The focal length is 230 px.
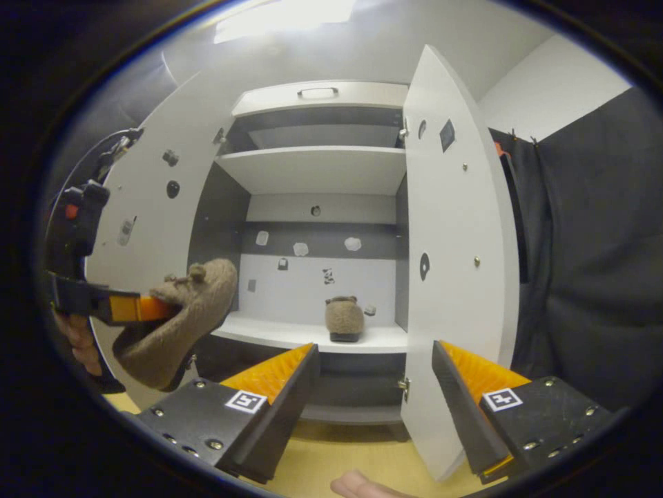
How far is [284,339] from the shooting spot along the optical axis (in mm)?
397

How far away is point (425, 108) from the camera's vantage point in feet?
0.869

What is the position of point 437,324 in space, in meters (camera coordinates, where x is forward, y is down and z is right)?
(0.220, 0.100, 0.119)

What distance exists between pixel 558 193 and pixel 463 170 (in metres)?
1.054

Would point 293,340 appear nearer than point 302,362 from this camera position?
No

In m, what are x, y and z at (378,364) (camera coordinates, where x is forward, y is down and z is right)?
(0.564, 0.389, 0.125)

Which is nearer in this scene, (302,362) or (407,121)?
(302,362)

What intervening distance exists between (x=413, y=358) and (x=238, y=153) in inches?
24.74

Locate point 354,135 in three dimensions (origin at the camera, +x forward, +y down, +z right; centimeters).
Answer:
(60.1, -39.6, 5.5)

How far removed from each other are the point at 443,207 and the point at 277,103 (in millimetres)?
563

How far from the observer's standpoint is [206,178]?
1.478ft

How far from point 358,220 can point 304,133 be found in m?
0.365

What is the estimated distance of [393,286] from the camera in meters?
0.623

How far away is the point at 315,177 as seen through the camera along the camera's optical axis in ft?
1.958

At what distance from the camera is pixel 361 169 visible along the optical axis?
529 millimetres

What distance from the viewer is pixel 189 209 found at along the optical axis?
16.09 inches

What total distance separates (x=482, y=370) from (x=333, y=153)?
51.2cm

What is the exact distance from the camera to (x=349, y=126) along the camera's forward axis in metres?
0.556

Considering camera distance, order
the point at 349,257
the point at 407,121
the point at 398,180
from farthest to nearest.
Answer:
the point at 349,257 > the point at 398,180 > the point at 407,121

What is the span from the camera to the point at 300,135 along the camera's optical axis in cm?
61.8

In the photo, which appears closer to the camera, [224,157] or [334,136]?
[224,157]

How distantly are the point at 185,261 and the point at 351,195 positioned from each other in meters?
0.531

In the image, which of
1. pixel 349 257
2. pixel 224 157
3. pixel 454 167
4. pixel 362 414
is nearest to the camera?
pixel 454 167
